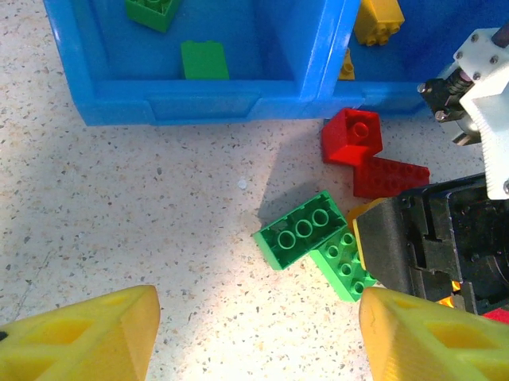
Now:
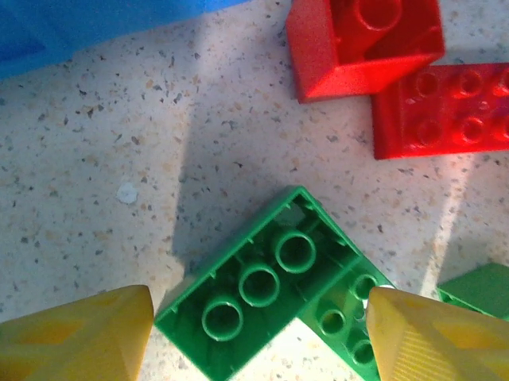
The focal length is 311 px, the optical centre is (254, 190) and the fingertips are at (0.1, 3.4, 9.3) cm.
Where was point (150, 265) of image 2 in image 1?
[246, 219]
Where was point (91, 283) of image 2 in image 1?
[217, 222]
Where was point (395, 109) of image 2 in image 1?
[363, 171]
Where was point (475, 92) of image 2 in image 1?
[394, 170]
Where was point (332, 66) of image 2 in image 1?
[344, 144]
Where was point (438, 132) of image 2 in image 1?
[380, 183]
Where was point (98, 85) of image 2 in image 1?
[239, 136]
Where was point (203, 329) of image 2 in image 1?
[278, 242]
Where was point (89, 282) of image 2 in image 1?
[216, 221]
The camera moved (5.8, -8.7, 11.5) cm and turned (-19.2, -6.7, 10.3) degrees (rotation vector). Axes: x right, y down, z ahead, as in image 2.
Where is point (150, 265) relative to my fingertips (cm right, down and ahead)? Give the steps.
Same point in image 1: (246, 219)
Lens distortion: small
Without the rotation = (246, 219) rotated by (19.2, 6.7, -10.3) degrees = (279, 111)
Disparity in y = 111 − 265 = -154 px
Pixels from centre = 111 − 190 = -79 px
Depth = (focal length × move down − pixels from centre × move ahead) / disparity = (311 × (-8.7) − (-79) × 11.5) / (-154) = (-2705.7 − (-908.5)) / (-154) = -1797.2 / (-154) = 11.7 cm
Right of the camera = (x − centre x) × depth / focal length = (150 − 254) × 11.7 / 311 = -3.9 cm
Down from the camera = (y − centre y) × depth / focal length = (265 − 190) × 11.7 / 311 = 2.8 cm
Offset = (right, down, depth) − fingertips = (-3.9, 2.8, 11.7) − (0.1, 3.4, 9.3) = (-4.0, -0.6, 2.4) cm
If I closed now, would that point be between the fingertips? no
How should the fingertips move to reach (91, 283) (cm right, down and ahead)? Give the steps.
Same point in image 1: (217, 222)
Lens distortion: small
Without the rotation = (217, 222) rotated by (19.2, 6.7, -10.3) degrees = (250, 120)
Disparity in y = 120 − 283 = -163 px
Pixels from centre = 120 − 190 = -70 px
Depth = (focal length × move down − pixels from centre × move ahead) / disparity = (311 × (-8.7) − (-70) × 11.5) / (-163) = (-2705.7 − (-805)) / (-163) = -1900.7 / (-163) = 11.7 cm
Right of the camera = (x − centre x) × depth / focal length = (91 − 254) × 11.7 / 311 = -6.1 cm
Down from the camera = (y − centre y) × depth / focal length = (283 − 190) × 11.7 / 311 = 3.5 cm
Offset = (right, down, depth) − fingertips = (-6.1, 3.5, 11.7) − (0.1, 3.4, 9.3) = (-6.2, 0.1, 2.4) cm
If I closed now, would that point be between the fingertips? no
